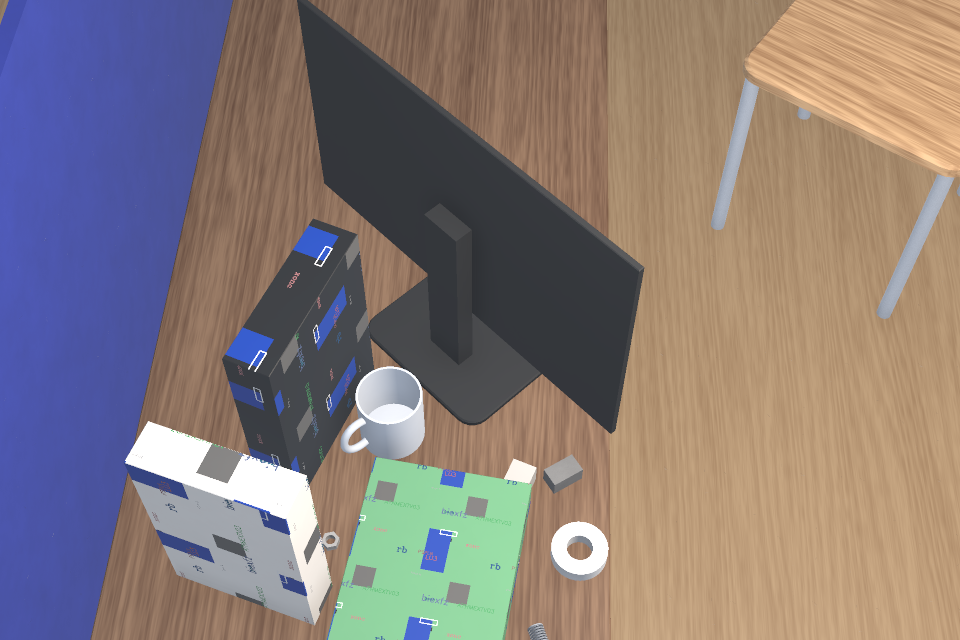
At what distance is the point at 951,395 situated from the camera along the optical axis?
251.2cm

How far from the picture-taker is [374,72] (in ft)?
4.867

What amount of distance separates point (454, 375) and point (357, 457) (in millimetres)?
170

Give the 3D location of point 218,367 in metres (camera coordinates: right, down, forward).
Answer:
(-0.349, 0.063, 1.755)

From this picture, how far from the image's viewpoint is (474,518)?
1572 millimetres

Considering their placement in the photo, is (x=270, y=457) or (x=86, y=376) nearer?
(x=270, y=457)

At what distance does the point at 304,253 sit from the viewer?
1.489 m

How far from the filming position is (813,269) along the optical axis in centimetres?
267.7

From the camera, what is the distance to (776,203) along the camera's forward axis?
277.3 centimetres

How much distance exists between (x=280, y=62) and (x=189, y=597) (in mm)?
889

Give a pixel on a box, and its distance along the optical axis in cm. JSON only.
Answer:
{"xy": [233, 521], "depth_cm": 137.2}

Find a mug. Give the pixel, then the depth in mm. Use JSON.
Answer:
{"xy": [388, 404], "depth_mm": 1719}

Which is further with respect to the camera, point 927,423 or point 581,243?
point 927,423

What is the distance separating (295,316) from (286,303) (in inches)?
0.81

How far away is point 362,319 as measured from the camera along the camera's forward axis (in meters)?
1.629

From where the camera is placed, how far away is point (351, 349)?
1629 millimetres

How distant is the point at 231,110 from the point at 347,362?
57.6 centimetres

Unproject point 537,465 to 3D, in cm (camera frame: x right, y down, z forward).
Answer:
(7.3, 18.5, 167.4)

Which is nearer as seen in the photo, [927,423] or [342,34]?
[342,34]
